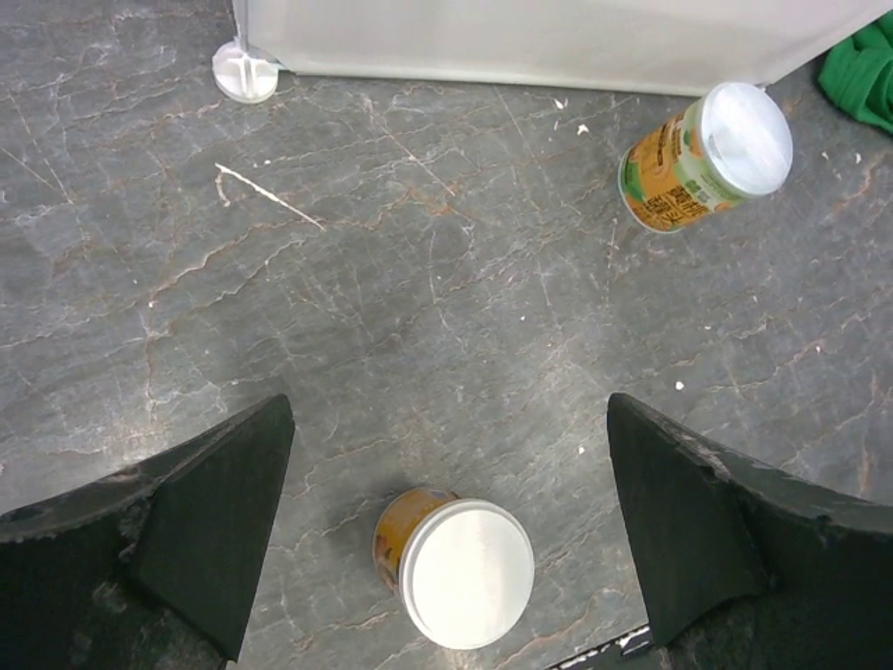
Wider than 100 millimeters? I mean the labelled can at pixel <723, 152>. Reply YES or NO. NO
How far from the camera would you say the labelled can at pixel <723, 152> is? I'd say 333 millimeters.
